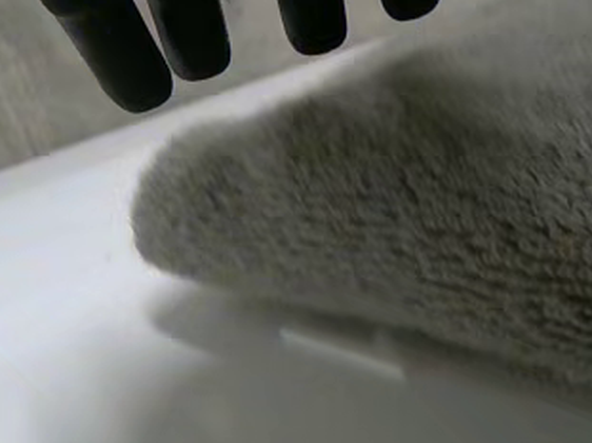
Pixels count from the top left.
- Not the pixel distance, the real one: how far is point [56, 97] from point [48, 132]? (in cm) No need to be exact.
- Around 3 centimeters, point to point.
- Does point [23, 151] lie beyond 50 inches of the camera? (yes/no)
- No.
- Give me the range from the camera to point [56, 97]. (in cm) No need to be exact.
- Around 64 centimeters.
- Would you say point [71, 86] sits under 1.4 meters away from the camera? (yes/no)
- Yes.
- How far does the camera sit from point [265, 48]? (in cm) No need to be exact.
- 71 centimeters or so.
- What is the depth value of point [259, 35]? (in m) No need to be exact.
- Its depth is about 0.70 meters.
